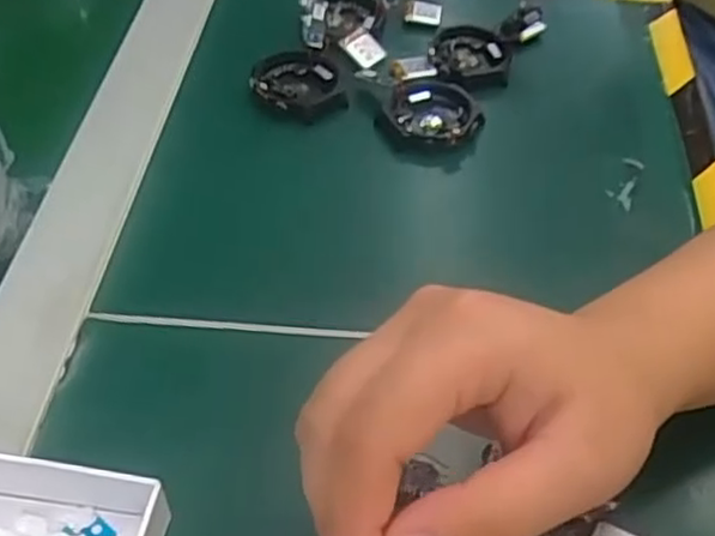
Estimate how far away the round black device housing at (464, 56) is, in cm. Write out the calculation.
Endpoints: (428, 56), (511, 56)
True size ≈ 5.0 cm
Apparent size = 511 − 428 = 83 px
Focal length ≈ 800 px
Distance = focal length × true size ÷ apparent size = 800 × 5.0 ÷ 83 = 48.2 cm
